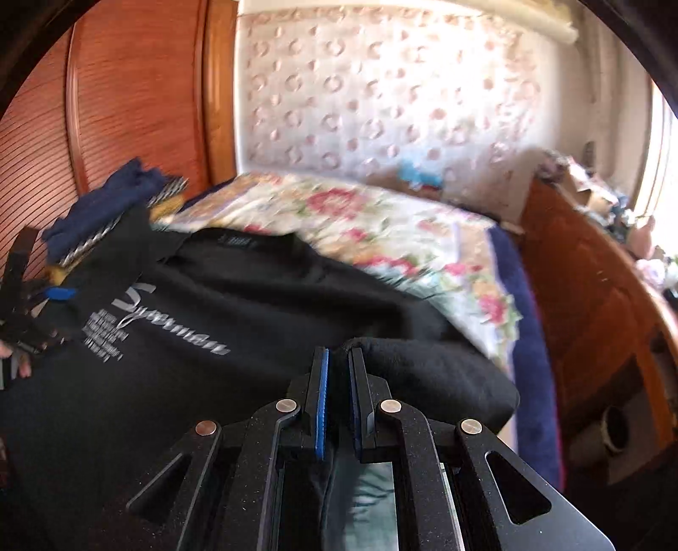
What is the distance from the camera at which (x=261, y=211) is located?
107.9 centimetres

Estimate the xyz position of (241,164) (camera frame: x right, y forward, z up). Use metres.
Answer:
(-0.927, 2.194, 1.174)

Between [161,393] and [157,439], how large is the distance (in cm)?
4.5

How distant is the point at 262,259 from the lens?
1.164 feet

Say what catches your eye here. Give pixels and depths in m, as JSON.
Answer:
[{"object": "floral bed", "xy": [382, 221], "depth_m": 1.059}]

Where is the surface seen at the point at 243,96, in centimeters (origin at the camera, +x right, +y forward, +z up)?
(-83.1, 173.8, 166.8)

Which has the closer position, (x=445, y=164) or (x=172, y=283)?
(x=172, y=283)

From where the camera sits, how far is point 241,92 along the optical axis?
171.2 cm

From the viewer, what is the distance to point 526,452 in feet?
1.222

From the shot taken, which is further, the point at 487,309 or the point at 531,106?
the point at 531,106

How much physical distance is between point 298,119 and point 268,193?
3.441ft

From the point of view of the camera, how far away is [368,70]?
1.406 m

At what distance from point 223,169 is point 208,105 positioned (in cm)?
103.8

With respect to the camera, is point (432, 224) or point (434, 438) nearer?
point (434, 438)

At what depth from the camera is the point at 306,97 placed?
5.416 feet

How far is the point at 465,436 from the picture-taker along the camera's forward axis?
0.061 metres

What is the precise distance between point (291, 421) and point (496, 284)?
2.988 ft

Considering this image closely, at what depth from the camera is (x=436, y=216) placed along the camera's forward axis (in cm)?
115.3
